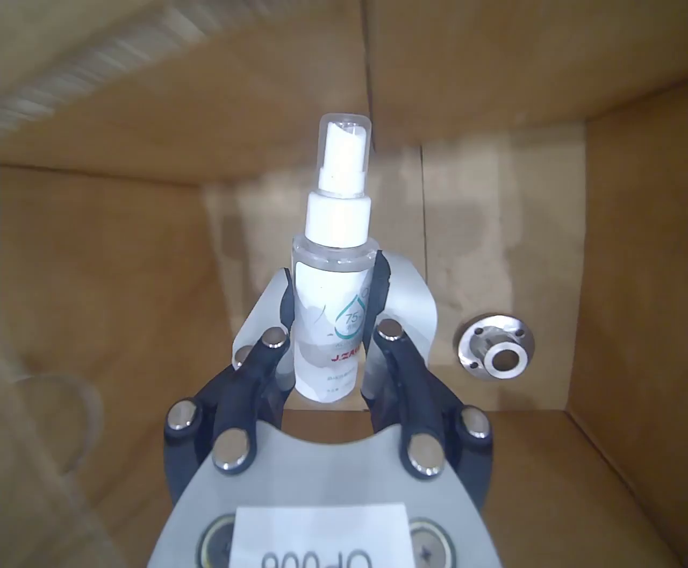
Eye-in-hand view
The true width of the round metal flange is 5.8 centimetres.
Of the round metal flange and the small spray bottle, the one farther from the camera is the round metal flange.
